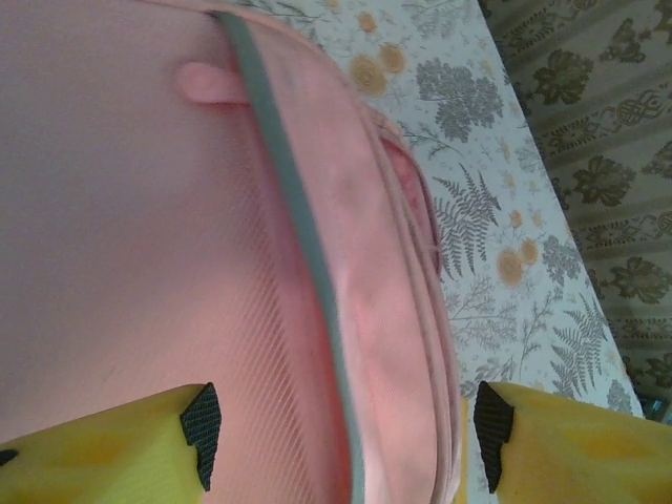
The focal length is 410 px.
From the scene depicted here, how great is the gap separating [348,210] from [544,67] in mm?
496

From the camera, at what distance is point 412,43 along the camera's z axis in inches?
15.79

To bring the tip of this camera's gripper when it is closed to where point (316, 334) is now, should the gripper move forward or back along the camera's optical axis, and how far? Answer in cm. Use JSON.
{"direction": "forward", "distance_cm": 5.4}

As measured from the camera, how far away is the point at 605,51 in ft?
1.515

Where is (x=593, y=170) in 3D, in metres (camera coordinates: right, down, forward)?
(0.327, -0.106, 0.521)

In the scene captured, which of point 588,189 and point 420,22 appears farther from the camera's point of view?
point 588,189

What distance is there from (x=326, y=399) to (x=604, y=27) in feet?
1.730

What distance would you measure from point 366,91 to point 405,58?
0.069 m

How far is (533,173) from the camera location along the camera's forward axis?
0.476 meters

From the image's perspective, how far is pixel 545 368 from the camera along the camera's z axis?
0.432m

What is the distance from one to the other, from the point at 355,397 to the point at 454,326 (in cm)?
24.6

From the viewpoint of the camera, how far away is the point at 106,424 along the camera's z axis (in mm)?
73

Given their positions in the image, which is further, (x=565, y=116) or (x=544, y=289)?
(x=565, y=116)

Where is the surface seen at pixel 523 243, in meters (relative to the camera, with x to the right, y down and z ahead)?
(0.200, -0.011, 0.445)

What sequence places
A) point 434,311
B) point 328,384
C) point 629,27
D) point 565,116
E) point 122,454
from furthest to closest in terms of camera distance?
1. point 565,116
2. point 629,27
3. point 434,311
4. point 328,384
5. point 122,454

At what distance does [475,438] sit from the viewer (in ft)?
1.192

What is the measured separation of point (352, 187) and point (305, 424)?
0.090 metres

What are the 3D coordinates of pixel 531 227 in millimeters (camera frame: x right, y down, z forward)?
(216, -29, 457)

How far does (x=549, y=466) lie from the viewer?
0.062 m

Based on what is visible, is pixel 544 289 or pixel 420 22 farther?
pixel 544 289

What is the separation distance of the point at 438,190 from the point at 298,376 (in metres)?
0.283

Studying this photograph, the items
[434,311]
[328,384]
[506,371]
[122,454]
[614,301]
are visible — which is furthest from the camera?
[614,301]

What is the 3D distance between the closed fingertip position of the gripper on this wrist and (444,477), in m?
0.092

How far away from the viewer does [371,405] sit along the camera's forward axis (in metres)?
0.148

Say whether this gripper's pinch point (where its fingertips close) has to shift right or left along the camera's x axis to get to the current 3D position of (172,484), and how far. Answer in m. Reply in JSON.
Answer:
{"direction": "left", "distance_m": 0.031}

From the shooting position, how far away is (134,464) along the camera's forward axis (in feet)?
0.198

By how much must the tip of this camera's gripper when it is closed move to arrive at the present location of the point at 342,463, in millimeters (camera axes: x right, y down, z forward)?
(-1, 41, 51)
